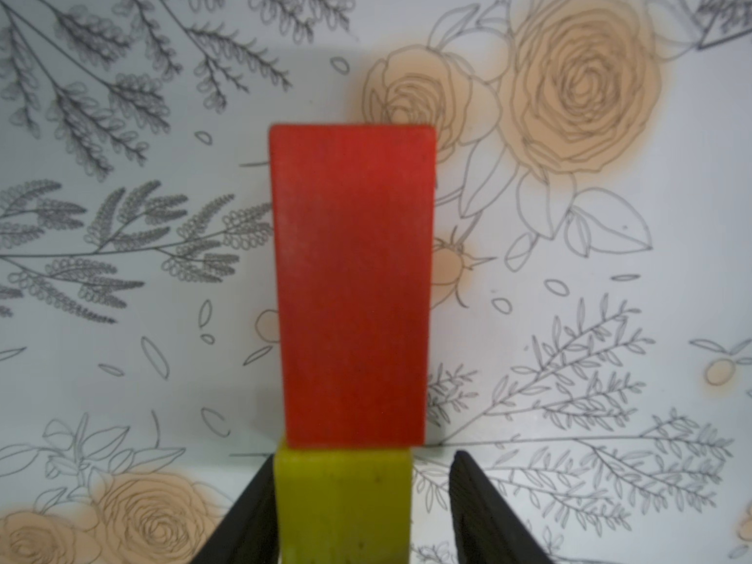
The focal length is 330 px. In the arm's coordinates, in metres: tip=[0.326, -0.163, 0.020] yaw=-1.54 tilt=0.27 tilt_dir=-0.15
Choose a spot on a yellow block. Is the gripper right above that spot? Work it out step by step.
Yellow block: pixel (343, 513)
Where the gripper would land: (364, 467)
Offset right in the picture ~ -0.006 m
Offset up in the picture ~ 0.007 m (measured in the arm's xy plane; from this camera angle, the point appears below the landing spot)
Picture right, in the arm's axes = (cos(yaw), sin(yaw)) = (cos(-1.54), sin(-1.54)) = (0.031, -1.000)
Picture up, in the arm's axes = (-sin(yaw), cos(yaw)) = (1.000, 0.031)
Move = offset right * picture right + offset up * picture up = -0.006 * (0.031, -1.000) + 0.007 * (1.000, 0.031) = (0.007, 0.006) m
Goal = tip + move = (0.326, -0.163) + (0.007, 0.006) = (0.333, -0.157) m
Length of the move = sqrt(0.007**2 + 0.006**2) = 0.009 m
Lined up (within 0.02 m)? 0.009 < 0.02, so yes
